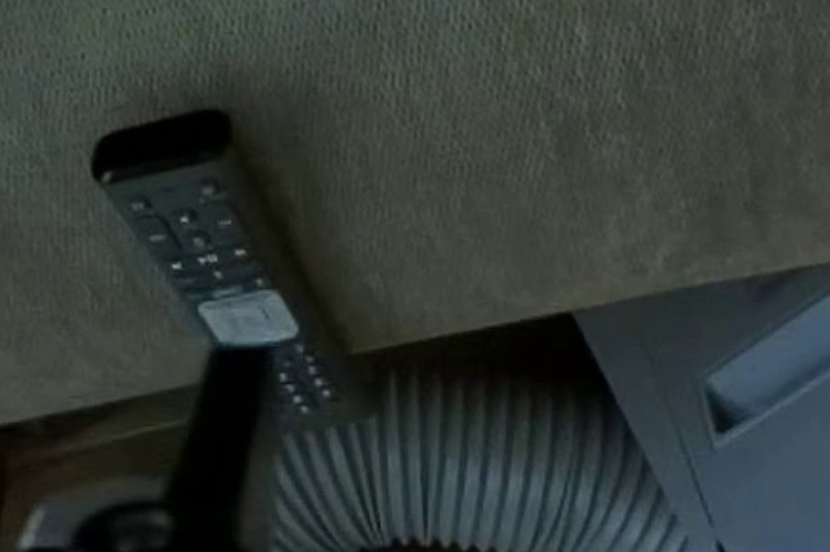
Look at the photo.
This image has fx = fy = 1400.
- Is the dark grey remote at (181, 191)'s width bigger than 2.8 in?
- No
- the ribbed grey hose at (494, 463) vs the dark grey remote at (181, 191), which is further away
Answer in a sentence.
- Between the ribbed grey hose at (494, 463) and the dark grey remote at (181, 191), the object deeper in the scene is the ribbed grey hose.
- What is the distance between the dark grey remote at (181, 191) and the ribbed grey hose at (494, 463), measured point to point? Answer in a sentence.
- The 3D distance between the dark grey remote at (181, 191) and the ribbed grey hose at (494, 463) comes to 39.2 cm.
